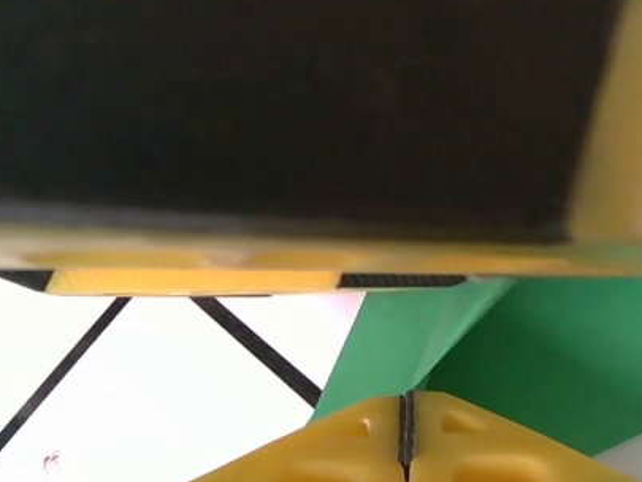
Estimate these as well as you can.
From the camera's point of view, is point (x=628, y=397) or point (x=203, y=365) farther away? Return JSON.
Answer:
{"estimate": "point (x=203, y=365)"}
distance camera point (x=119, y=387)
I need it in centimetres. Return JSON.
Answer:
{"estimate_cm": 15.7}
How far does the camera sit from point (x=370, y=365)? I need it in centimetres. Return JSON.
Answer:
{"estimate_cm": 13.6}
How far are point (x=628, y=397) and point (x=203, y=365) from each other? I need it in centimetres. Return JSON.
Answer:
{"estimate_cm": 9.3}
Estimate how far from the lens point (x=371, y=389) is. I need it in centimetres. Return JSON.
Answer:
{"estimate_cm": 13.4}
